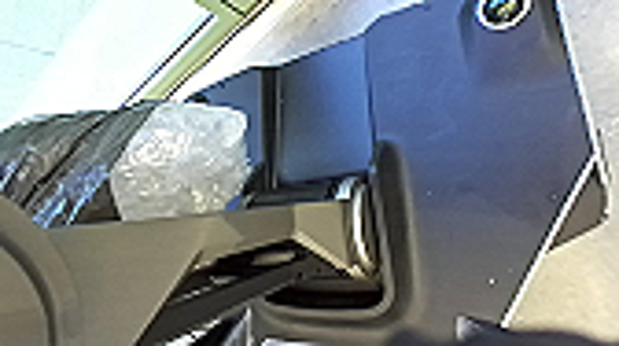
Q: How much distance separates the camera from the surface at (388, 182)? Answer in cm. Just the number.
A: 44
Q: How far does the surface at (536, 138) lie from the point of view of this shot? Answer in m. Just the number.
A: 0.38
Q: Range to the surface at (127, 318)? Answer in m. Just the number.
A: 0.17
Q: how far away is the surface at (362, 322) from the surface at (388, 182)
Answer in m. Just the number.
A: 0.19
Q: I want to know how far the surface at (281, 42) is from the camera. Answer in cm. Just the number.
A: 73
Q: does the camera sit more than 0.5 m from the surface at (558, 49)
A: no
